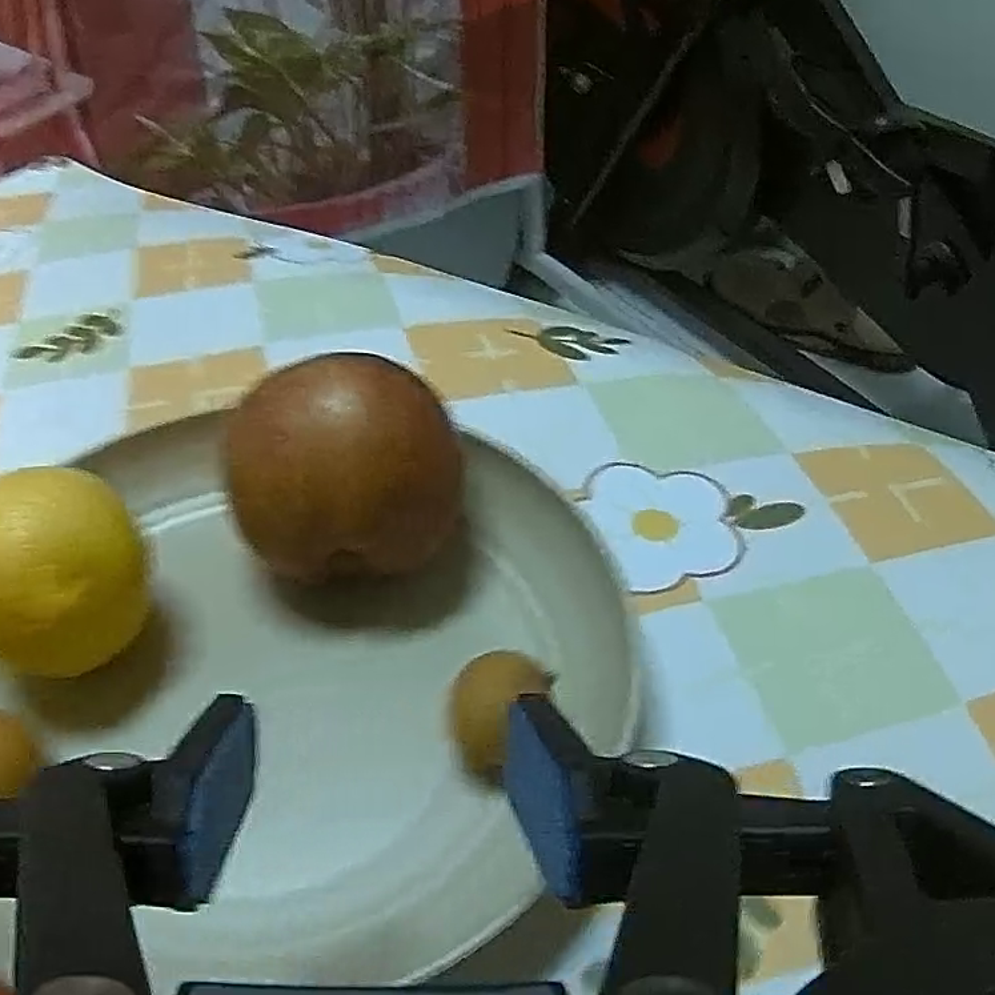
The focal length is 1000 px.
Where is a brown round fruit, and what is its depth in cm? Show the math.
Location: (338, 450)
Edges: (225, 477), (461, 455)
Size in the image = sqrt((461 - 225)**2 + (477 - 455)**2) = 237 px
Real size ~ 6.1 cm
Distance from the camera = focal length * real size / size in the image = 1000 * 6.1 / 237 = 25.7 cm
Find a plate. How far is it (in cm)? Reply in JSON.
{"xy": [376, 865], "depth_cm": 21.0}
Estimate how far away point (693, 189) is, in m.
1.050
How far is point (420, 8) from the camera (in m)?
0.941
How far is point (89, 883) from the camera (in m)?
0.073
